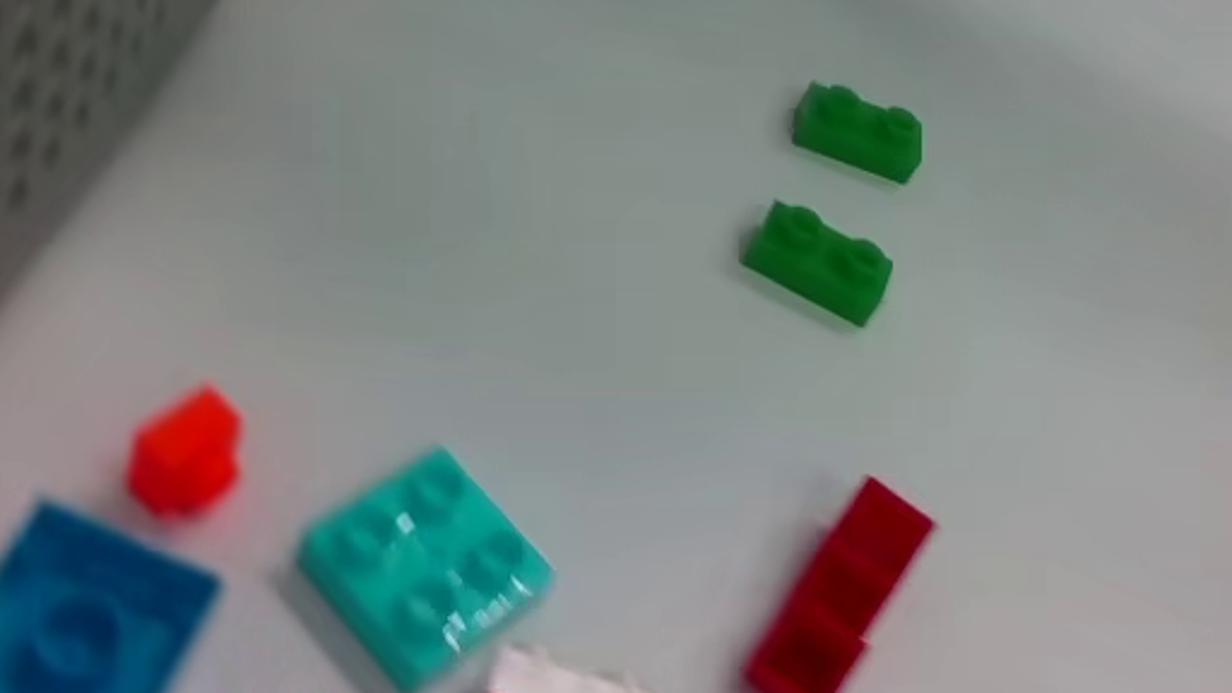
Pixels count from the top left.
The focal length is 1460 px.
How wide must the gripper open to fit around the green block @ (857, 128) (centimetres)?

1.8

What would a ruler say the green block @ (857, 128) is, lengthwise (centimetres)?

3.4

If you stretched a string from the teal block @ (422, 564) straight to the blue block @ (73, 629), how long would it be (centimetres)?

5.5

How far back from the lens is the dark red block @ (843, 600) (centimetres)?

26.8

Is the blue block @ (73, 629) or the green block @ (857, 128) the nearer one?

blue block

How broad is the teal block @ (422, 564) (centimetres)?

3.3

